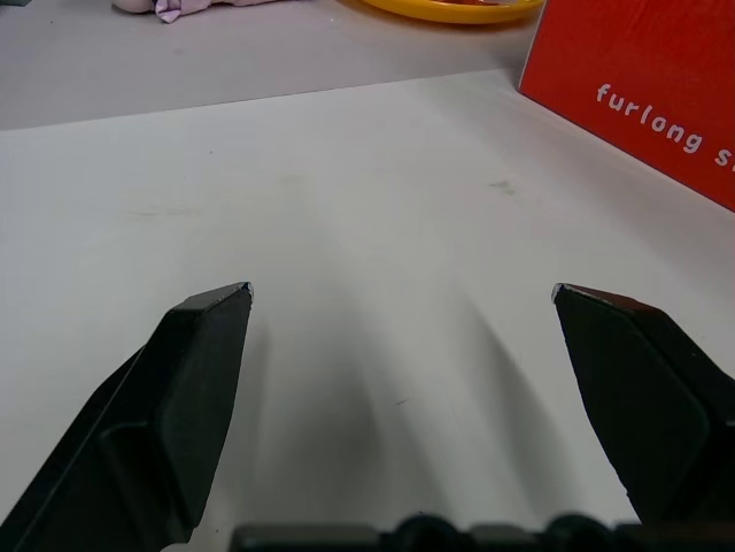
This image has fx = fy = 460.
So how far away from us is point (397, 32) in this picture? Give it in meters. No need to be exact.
0.32
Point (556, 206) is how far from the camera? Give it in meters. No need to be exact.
0.20
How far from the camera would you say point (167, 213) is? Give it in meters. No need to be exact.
0.17
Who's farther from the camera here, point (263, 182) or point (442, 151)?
point (442, 151)
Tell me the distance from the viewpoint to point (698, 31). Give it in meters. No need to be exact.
0.19
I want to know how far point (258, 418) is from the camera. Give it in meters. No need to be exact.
0.12
